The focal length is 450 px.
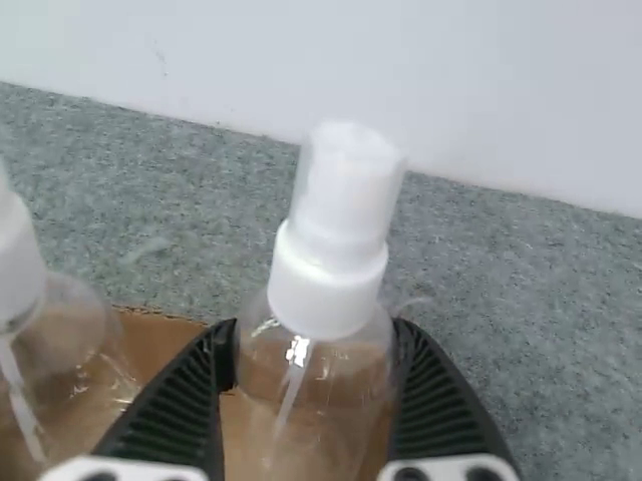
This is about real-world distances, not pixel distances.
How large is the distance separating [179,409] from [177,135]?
300 millimetres

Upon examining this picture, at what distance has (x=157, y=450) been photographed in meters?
0.082

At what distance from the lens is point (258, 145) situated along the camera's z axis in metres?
0.357

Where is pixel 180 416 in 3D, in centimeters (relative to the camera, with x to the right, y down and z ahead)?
(-3.0, 3.5, 9.0)

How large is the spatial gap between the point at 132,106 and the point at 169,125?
0.105ft

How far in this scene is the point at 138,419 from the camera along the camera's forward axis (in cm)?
8.6

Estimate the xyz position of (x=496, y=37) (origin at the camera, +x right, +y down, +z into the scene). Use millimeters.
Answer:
(103, -126, 281)

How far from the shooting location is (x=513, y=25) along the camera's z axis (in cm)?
27.5

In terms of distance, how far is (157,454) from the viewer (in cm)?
8.2

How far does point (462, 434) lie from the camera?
0.277 feet

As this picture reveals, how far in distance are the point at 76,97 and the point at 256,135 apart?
14.4 cm

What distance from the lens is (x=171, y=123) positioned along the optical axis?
14.14 inches

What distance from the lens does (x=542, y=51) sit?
0.283m

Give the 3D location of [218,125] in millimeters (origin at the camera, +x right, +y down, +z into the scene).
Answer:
(-89, -92, 362)

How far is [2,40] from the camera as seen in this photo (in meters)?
0.332
